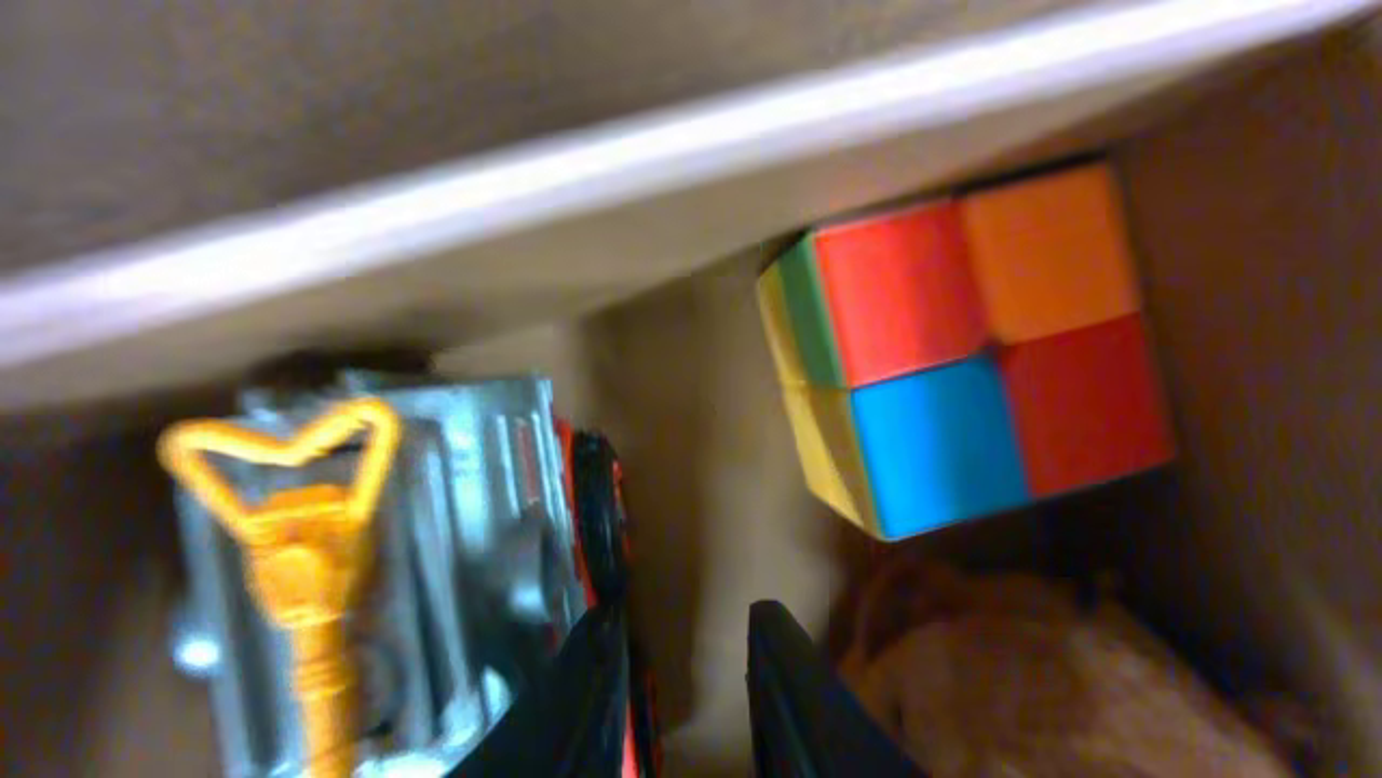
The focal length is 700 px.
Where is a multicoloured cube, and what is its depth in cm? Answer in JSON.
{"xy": [953, 310], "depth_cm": 10.6}
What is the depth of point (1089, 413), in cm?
10.8
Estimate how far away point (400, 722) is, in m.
0.078
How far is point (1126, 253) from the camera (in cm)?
10.9
